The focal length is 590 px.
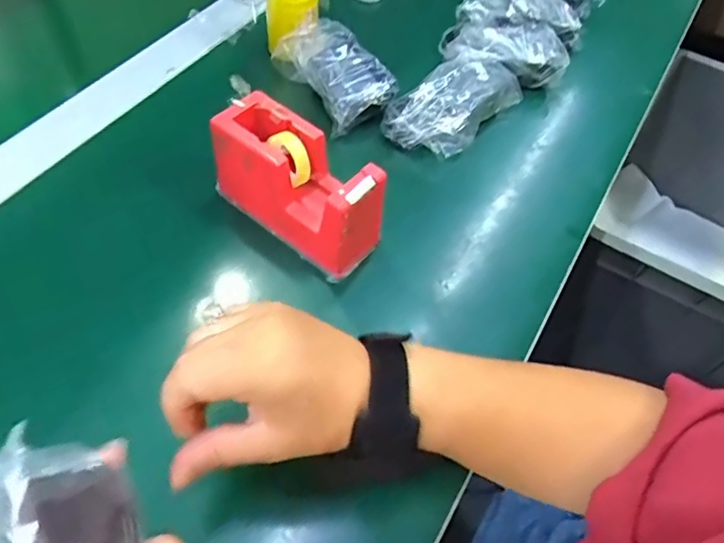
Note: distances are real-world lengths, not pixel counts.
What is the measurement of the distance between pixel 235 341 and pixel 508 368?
6.31 inches

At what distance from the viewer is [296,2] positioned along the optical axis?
550 millimetres

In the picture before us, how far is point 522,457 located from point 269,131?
0.28 metres

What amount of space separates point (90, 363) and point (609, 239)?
19.44 inches

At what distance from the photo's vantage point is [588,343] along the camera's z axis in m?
0.69

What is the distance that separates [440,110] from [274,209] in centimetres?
18.4

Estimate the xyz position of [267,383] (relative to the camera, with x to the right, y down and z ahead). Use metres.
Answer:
(-0.042, 0.050, 0.261)

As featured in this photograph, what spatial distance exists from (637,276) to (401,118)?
0.991 ft

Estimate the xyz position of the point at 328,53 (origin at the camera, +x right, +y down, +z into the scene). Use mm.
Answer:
(-30, -200, 541)

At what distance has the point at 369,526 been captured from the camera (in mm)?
344

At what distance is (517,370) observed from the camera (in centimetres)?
33.6

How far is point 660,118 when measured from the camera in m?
1.01

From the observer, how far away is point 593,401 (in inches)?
13.04

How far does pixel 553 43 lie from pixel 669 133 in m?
0.55

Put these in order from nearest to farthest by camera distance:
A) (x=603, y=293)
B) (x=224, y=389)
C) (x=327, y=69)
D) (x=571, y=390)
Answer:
(x=224, y=389)
(x=571, y=390)
(x=327, y=69)
(x=603, y=293)

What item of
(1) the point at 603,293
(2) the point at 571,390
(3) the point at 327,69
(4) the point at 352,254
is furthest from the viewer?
(1) the point at 603,293

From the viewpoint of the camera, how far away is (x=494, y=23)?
599mm

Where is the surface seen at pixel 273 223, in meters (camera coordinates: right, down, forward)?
(-0.067, -0.037, 0.448)

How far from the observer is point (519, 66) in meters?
0.57

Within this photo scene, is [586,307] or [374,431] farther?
[586,307]

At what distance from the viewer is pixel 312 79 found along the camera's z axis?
1.783 feet

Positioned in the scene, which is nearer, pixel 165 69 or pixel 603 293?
pixel 165 69

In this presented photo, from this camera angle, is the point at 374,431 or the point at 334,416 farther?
the point at 374,431
